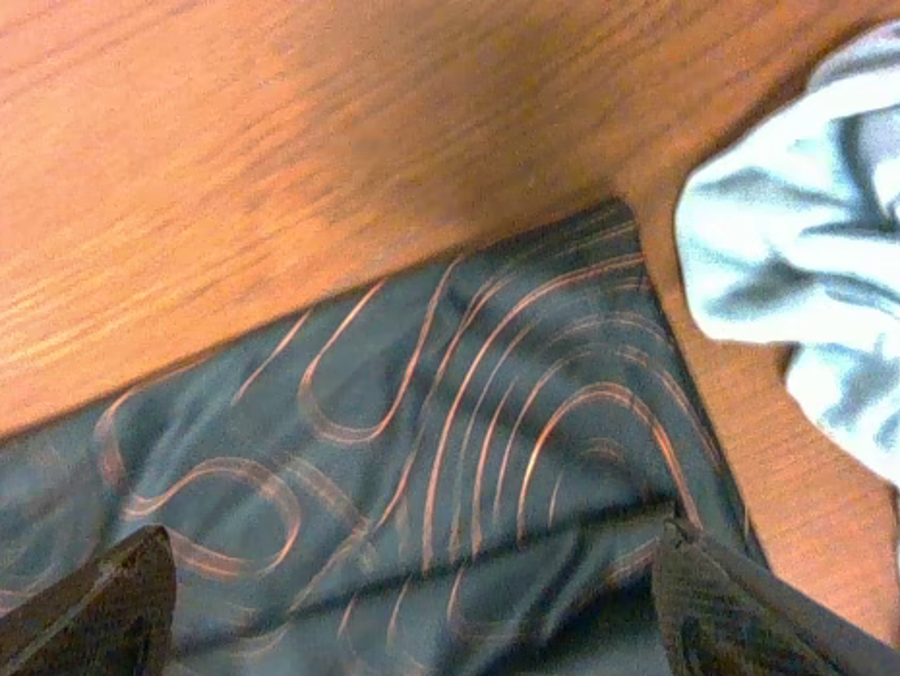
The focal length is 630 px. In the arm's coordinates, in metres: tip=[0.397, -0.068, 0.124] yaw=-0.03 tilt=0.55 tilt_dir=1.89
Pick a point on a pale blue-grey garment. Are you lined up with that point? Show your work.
Pale blue-grey garment: at (854, 221)
Where the gripper would land: (486, 475)
Offset right in the image ≈ 0.114 m
Offset up in the image ≈ 0.080 m
Image right, in the arm's axes = (cos(yaw), sin(yaw)) = (cos(-0.03), sin(-0.03)) = (1.000, -0.030)
Image up, in the arm's axes = (-sin(yaw), cos(yaw)) = (0.030, 1.000)
Move = offset right × image right + offset up × image up = 0.114 × (1.000, -0.030) + 0.080 × (0.030, 1.000) = (0.116, 0.077) m
Goal = tip + move = (0.397, -0.068) + (0.116, 0.077) = (0.513, 0.009) m
Distance to move = √(0.116² + 0.077²) = 0.139 m
Lined up (within 0.02 m)? 0.139 ≥ 0.02, so no
